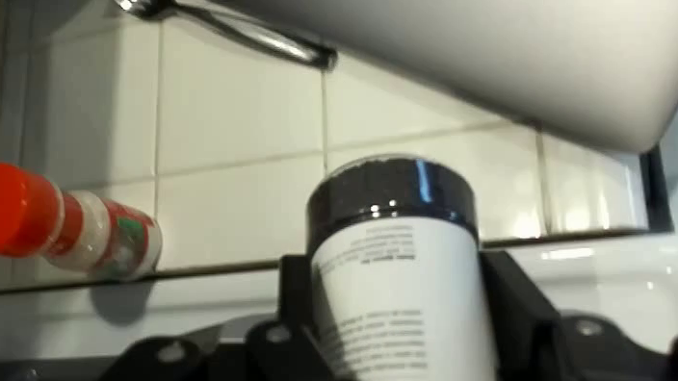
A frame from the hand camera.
Give me the direct distance from point <60, 358> to the tiled countertop seen at <237, 109>. (in meters) No need to be exact. Answer in JSON.
=> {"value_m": 0.19}
Find the distance between the tiled countertop seen at <237, 109> and the camera. (in meters) No need to be exact. Answer in JSON.
=> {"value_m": 0.42}
Which of the two, point <311, 133> or point <181, 346>, is further from the camera? Answer in JSON.
=> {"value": "point <311, 133>"}
Compute the norm of the vector from point <221, 80> to point <311, 133>. (in meters) No need to be exact. Answer in JSON.
=> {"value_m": 0.07}
Distance of point <60, 358> from camera < 0.3 metres? Answer in JSON.
=> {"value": false}
